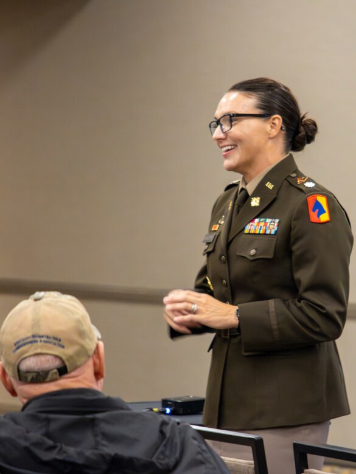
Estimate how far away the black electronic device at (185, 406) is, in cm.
620.5
